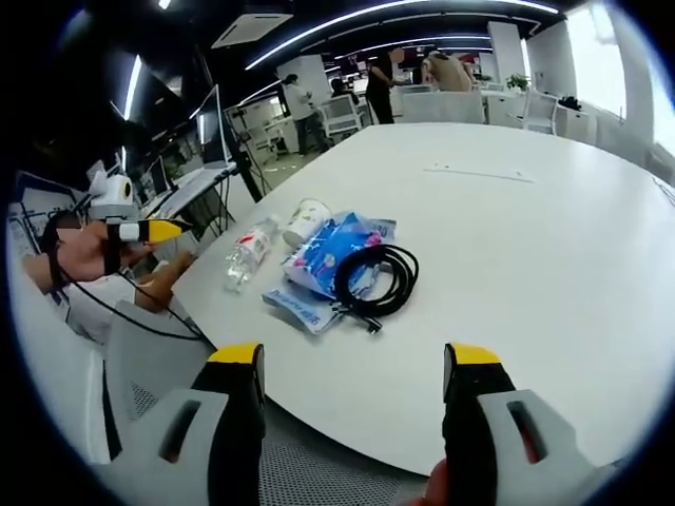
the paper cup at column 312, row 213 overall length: 0.092 m
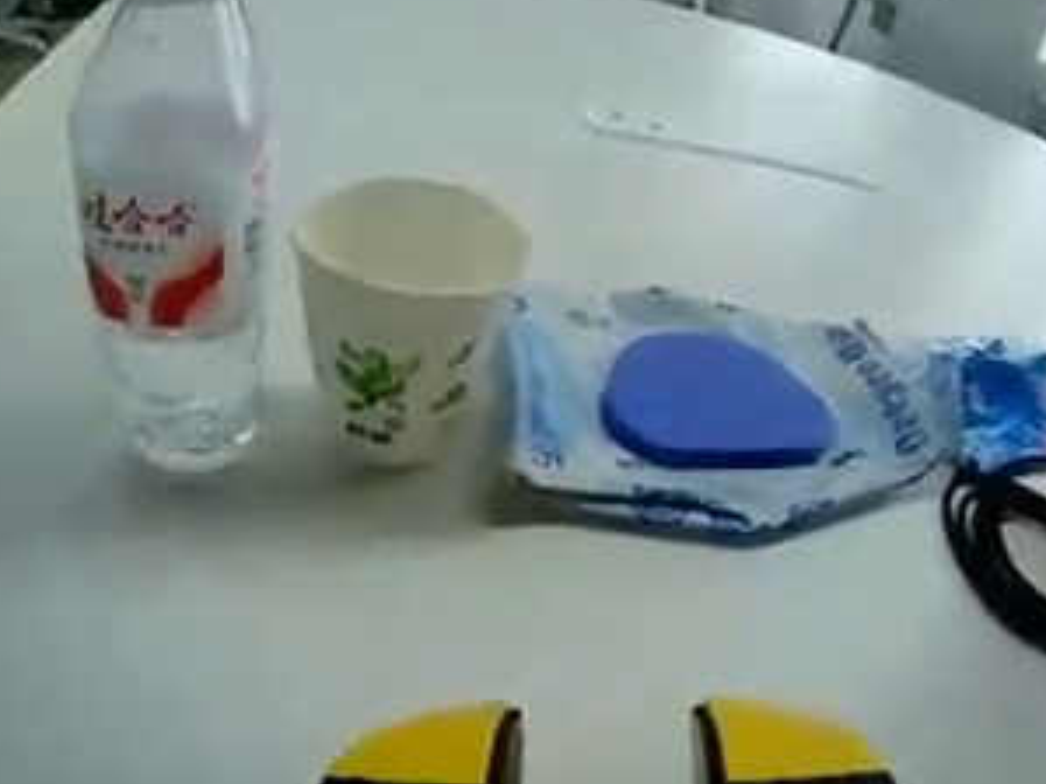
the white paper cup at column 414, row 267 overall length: 0.089 m
